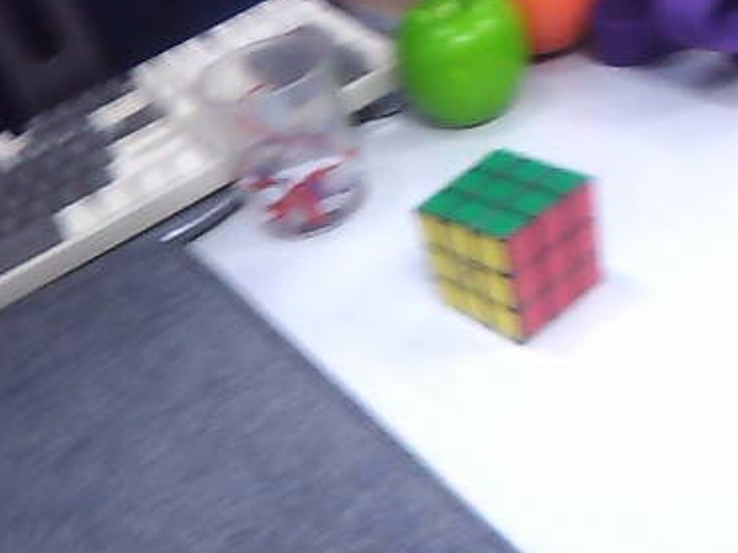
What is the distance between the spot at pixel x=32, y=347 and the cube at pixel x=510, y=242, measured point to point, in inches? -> Approximately 9.9 in.
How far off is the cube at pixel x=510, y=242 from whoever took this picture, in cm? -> Approximately 37.5 cm.
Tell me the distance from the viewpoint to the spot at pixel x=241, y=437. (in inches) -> Approximately 14.6 in.
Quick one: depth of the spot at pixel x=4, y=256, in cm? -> Approximately 51.8 cm.
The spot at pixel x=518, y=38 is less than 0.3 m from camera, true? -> No.
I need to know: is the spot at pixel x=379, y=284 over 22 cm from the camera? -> Yes.
